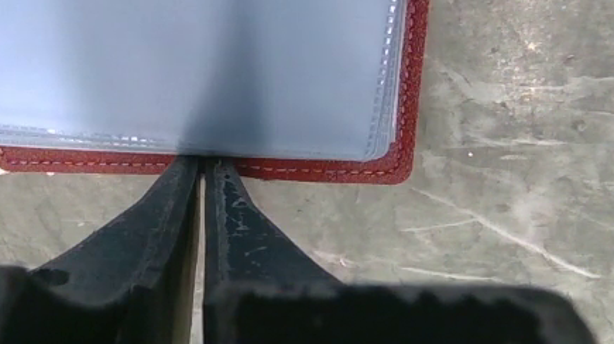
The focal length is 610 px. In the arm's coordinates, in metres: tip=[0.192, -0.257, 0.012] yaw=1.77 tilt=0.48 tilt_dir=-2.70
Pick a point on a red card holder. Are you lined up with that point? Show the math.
Red card holder: pixel (386, 171)
Going straight down, the gripper lands at: (206, 156)
Offset right in the picture ≈ 0.044 m
Offset up in the picture ≈ 0.000 m
Picture right, in the arm's axes = (cos(yaw), sin(yaw)) = (cos(1.77), sin(1.77)) = (-0.198, 0.980)
Picture up, in the arm's axes = (-sin(yaw), cos(yaw)) = (-0.980, -0.198)
Move = offset right · picture right + offset up · picture up = 0.044 · (-0.198, 0.980) + 0.000 · (-0.980, -0.198) = (-0.009, 0.043) m
New position = tip + move = (0.192, -0.257) + (-0.009, 0.043) = (0.183, -0.214) m
Length of the move = √((-0.009)² + 0.043²) = 0.044 m
Lined up (within 0.02 m)? 0.044 ≥ 0.02, so no
